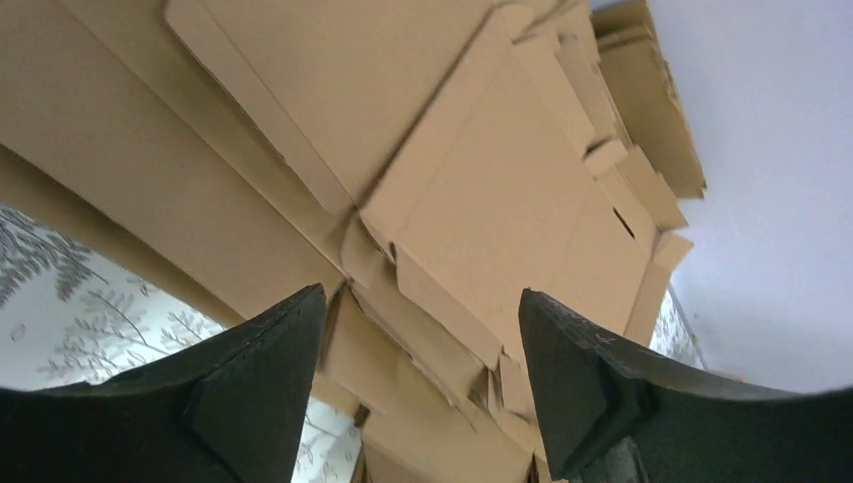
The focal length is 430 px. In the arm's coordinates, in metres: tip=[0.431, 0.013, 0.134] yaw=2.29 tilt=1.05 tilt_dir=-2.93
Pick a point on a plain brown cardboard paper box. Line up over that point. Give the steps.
Plain brown cardboard paper box: at (87, 123)
Where the gripper would land: (305, 281)
Error right in the image ≈ -0.088 m
Error up in the image ≈ 0.064 m
Image right, in the arm's axes = (cos(yaw), sin(yaw)) = (cos(2.29), sin(2.29)) = (-0.659, 0.752)
Image up, in the arm's axes = (-sin(yaw), cos(yaw)) = (-0.752, -0.659)
Move = error right × image right + error up × image up = -0.088 × (-0.659, 0.752) + 0.064 × (-0.752, -0.659) = (0.010, -0.108) m
Goal = tip + move = (0.431, 0.013) + (0.010, -0.108) = (0.441, -0.095) m
Distance to move = √(0.010² + (-0.108)²) = 0.108 m
Lined up before moving (within 0.02 m)? 0.108 ≥ 0.02, so no
